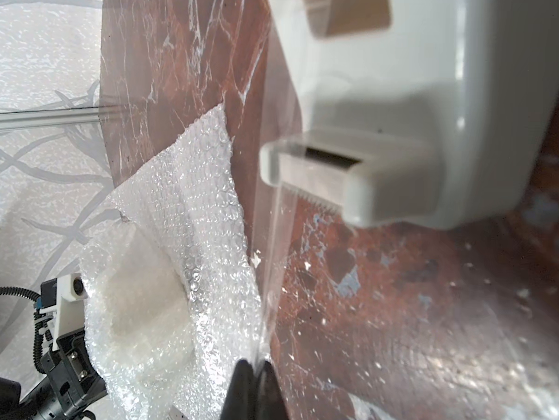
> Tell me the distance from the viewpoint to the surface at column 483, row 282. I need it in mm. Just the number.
90
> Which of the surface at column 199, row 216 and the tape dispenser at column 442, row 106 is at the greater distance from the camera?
surface at column 199, row 216
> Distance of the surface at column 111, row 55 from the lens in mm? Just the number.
467
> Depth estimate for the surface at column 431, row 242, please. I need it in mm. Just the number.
99
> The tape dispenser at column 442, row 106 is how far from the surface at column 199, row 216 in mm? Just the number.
220
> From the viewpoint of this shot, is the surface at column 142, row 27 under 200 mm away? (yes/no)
no
